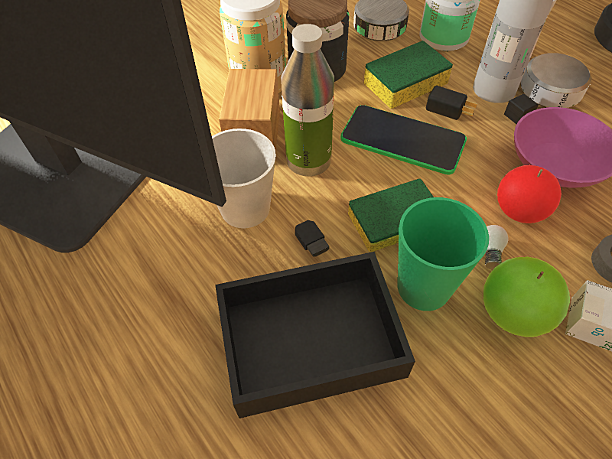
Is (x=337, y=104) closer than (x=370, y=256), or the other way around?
(x=370, y=256)

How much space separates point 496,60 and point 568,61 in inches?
4.91

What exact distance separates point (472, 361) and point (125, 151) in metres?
0.396

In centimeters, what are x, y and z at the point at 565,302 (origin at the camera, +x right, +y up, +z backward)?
(23.8, -6.7, -46.7)

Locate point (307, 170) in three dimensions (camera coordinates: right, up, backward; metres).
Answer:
(0.001, 0.073, -0.629)

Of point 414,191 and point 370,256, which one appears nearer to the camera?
point 370,256

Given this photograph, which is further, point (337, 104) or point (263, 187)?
point (337, 104)

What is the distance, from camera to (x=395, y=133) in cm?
66.8

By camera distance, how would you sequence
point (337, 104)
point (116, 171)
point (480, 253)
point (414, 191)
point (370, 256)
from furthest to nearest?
point (337, 104) > point (116, 171) > point (414, 191) > point (370, 256) > point (480, 253)

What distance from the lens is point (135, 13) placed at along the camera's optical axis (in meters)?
0.343

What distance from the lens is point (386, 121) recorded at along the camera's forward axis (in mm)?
681

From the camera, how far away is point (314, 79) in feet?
1.726

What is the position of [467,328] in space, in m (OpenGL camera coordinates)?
(0.164, -0.101, -0.517)

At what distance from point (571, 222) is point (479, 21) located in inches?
16.00

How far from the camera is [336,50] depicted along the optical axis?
2.269 feet

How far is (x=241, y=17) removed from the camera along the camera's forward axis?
61.6cm

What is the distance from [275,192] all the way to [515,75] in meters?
0.357

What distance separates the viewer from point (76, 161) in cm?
63.5

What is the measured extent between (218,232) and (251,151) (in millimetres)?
102

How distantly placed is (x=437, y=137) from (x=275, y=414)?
40.2 cm

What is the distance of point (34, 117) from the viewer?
20.88 inches

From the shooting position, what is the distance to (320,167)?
62.9 cm

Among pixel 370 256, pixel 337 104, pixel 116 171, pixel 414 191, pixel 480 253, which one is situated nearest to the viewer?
pixel 480 253
